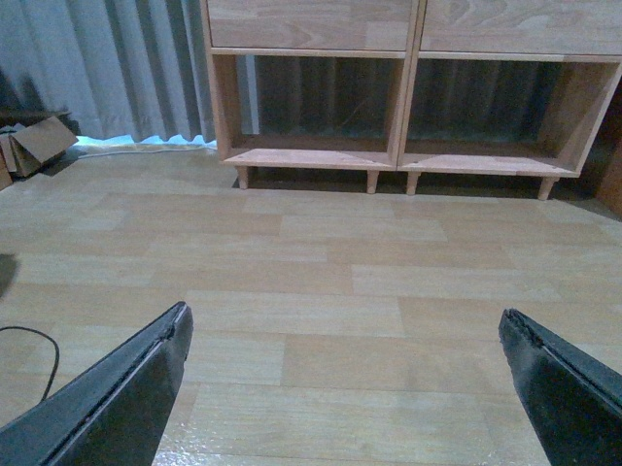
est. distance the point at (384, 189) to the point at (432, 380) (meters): 0.80
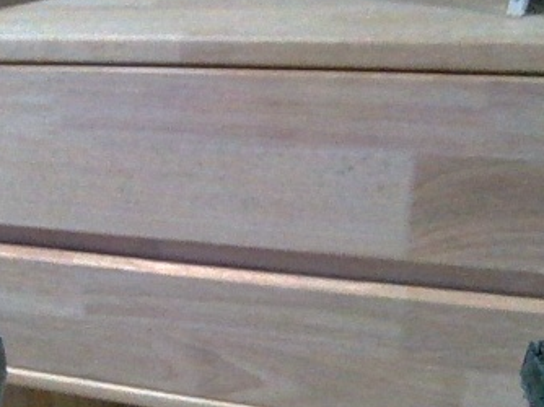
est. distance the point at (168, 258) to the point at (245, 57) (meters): 0.18
